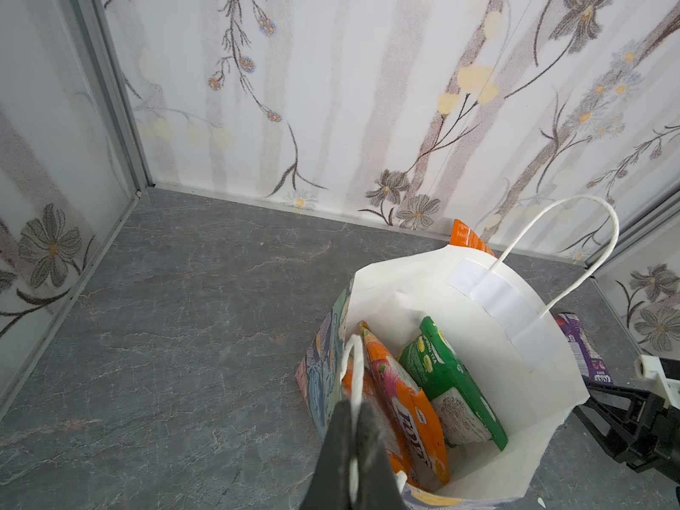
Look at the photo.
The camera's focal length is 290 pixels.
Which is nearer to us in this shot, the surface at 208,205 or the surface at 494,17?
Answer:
the surface at 494,17
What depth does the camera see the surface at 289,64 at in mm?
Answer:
452 millimeters
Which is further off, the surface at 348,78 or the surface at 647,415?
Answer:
the surface at 348,78
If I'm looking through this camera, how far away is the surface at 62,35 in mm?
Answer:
388 millimeters
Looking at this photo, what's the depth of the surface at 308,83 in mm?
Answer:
475 millimeters
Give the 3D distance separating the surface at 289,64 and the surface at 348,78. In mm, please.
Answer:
96 millimeters
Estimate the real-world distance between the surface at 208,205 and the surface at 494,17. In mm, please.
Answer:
565 millimeters
